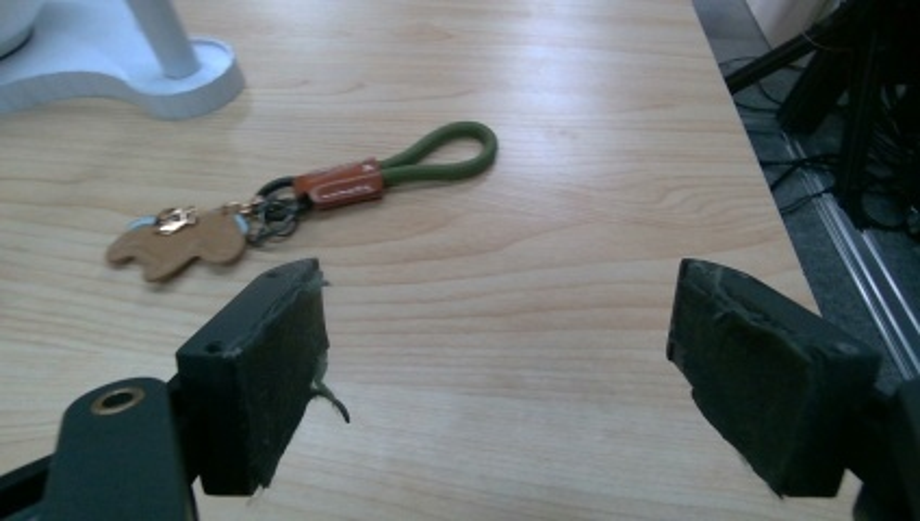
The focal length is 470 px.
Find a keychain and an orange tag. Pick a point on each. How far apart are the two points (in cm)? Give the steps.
Keychain: at (181, 235), depth ≈ 20.2 cm
Orange tag: at (339, 185), depth ≈ 21.1 cm
Difference across the image ≈ 7.0 cm
Depth difference = 21.1 - 20.2 = 0.9 cm
Straight-line distance = sqrt(difference across the image^2 + depth difference^2) = sqrt(7.0^2 + 0.9^2) = 7.1 cm
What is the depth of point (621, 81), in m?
0.282
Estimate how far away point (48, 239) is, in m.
0.207
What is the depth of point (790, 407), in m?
0.065
